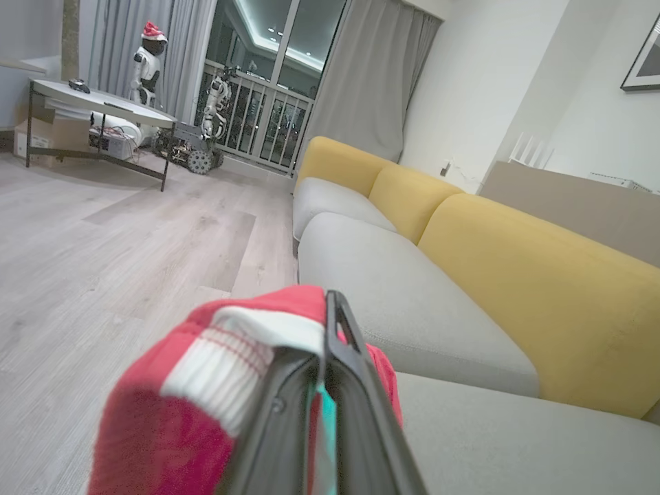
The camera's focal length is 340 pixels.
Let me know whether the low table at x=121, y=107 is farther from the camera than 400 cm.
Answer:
no
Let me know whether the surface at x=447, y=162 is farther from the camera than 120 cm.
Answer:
yes
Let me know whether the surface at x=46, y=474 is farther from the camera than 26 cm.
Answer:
yes
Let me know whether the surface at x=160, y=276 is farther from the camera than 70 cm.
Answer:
yes
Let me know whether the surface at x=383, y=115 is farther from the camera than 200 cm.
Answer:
yes
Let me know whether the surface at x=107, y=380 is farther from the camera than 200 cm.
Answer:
no
